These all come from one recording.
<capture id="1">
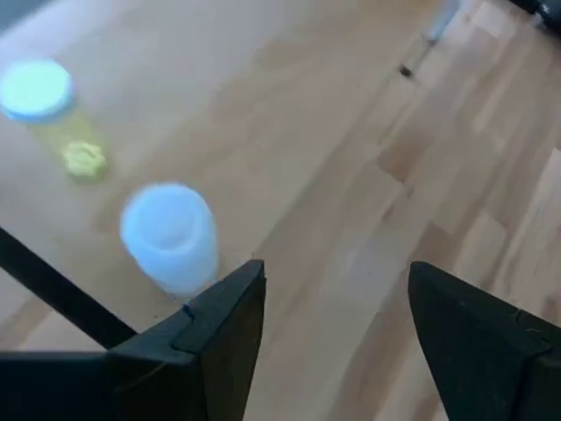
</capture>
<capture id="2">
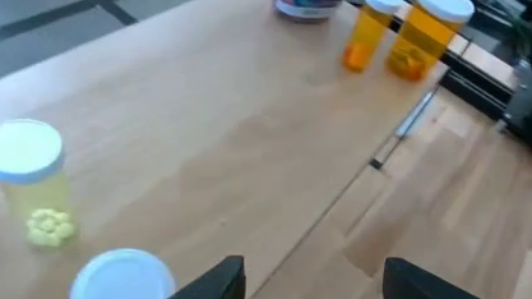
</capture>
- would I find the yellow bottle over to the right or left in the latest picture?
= right
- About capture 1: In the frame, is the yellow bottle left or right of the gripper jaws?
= left
